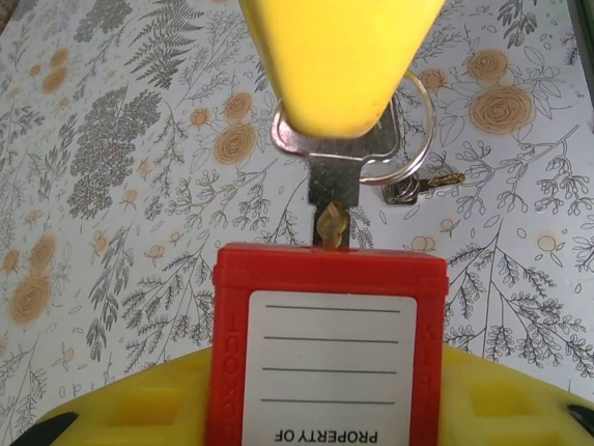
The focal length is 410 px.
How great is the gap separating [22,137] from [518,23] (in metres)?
0.511

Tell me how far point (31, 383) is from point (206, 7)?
1.285 feet

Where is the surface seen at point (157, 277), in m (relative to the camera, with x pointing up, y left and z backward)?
(-0.041, 0.106, -0.311)

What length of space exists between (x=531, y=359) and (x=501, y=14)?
9.70 inches

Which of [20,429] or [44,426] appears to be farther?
[20,429]

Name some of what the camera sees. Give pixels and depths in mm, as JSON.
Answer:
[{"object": "spare key", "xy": [422, 184], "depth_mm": 258}, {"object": "red padlock", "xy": [330, 361], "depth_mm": 64}, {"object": "thin metal key", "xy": [335, 189], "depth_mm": 73}]

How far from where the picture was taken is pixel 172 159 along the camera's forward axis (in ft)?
1.175

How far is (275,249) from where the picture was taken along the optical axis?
67 mm

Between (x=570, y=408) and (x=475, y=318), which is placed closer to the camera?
(x=570, y=408)

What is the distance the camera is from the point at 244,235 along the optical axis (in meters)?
0.296

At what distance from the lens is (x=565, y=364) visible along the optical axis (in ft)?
0.636

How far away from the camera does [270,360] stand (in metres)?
0.064

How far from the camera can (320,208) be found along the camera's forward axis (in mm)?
73

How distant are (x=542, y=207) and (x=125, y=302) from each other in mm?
294

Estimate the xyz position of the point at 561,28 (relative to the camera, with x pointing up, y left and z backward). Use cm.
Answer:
(13.5, -18.4, -26.9)

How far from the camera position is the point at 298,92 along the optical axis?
0.211 ft

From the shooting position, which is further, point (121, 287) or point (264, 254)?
point (121, 287)

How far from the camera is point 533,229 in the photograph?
224 millimetres
